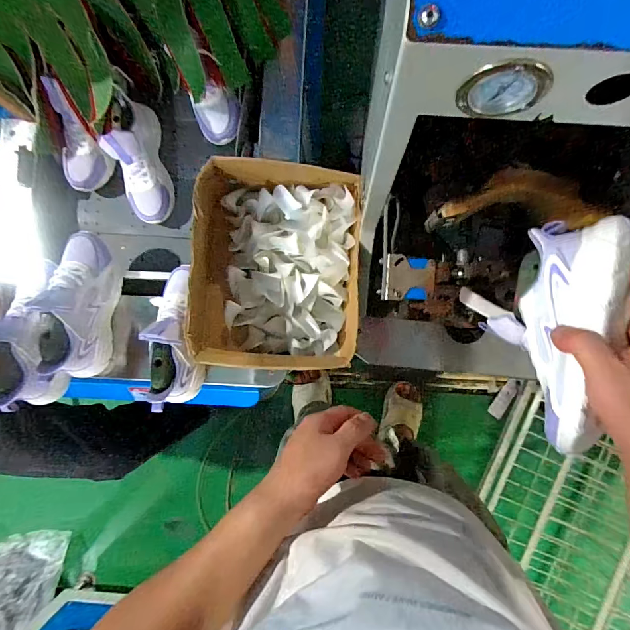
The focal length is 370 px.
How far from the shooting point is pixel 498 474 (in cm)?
115.5

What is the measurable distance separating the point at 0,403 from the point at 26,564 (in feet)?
3.978

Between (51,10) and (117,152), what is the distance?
0.200 metres

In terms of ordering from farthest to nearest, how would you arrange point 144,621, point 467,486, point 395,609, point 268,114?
1. point 467,486
2. point 268,114
3. point 144,621
4. point 395,609

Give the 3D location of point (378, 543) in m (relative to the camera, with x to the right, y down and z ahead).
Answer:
(0.057, 0.205, 0.336)

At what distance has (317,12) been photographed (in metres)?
0.731

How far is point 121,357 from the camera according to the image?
0.765 metres

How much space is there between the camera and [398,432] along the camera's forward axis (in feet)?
4.302

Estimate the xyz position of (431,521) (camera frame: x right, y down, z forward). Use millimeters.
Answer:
(113, 201, 363)

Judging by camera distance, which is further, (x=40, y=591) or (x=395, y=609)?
(x=40, y=591)

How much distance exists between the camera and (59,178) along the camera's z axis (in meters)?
0.733

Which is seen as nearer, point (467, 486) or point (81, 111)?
point (81, 111)

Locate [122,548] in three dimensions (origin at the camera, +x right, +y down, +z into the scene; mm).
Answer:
(-754, 912, 1462)

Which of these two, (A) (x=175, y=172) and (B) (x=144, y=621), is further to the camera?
(A) (x=175, y=172)

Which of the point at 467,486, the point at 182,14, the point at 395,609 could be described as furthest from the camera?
the point at 467,486

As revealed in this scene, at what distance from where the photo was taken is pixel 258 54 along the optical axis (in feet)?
2.300

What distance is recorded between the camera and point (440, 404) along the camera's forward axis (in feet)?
4.463

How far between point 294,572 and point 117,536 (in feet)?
4.843

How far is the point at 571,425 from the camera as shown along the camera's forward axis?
0.357 m

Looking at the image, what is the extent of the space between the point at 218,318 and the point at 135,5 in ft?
1.716

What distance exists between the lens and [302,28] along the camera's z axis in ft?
2.378

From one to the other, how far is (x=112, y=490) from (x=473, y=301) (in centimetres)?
156.2

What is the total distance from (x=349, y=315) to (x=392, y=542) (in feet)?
1.164
